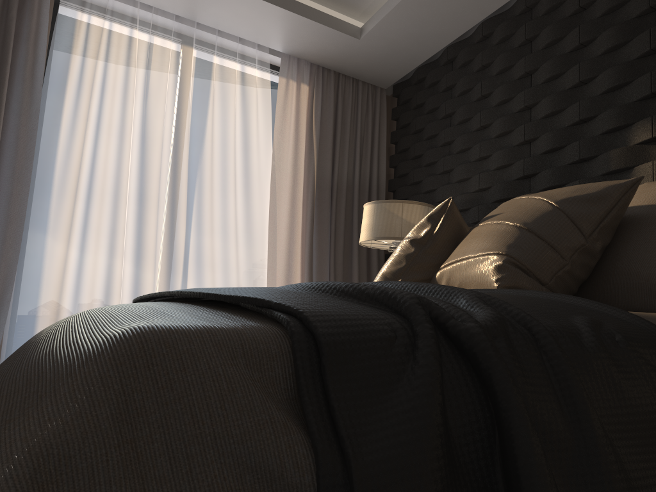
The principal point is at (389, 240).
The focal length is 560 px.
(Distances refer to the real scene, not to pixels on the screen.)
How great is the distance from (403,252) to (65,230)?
2266mm

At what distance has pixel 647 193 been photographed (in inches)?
65.9

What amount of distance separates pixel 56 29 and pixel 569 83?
293 cm

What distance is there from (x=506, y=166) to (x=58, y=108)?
8.60 ft

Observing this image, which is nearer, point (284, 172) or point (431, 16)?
point (431, 16)

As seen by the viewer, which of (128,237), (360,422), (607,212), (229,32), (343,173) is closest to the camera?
(360,422)

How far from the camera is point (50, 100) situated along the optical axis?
324 cm

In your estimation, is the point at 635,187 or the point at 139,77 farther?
the point at 139,77

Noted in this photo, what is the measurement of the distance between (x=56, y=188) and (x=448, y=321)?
330 centimetres

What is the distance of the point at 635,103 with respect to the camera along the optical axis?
2.51 meters

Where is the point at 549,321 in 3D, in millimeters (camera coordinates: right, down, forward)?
(207, 106, 731)

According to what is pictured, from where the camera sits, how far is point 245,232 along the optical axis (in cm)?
394

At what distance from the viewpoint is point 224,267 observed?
3800mm

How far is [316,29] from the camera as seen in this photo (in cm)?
381

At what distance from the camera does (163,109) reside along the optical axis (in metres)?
3.59

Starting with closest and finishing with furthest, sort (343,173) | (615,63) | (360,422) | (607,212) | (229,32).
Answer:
(360,422) → (607,212) → (615,63) → (229,32) → (343,173)

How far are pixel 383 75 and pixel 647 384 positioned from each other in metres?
4.07

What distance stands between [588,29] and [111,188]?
2.83 meters

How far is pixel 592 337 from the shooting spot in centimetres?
71

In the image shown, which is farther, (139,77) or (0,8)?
(139,77)

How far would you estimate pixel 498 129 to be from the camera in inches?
131

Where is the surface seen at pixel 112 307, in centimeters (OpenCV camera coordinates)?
(-48, 12, 98)

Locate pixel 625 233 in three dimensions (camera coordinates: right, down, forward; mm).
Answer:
(681, -20, 1628)
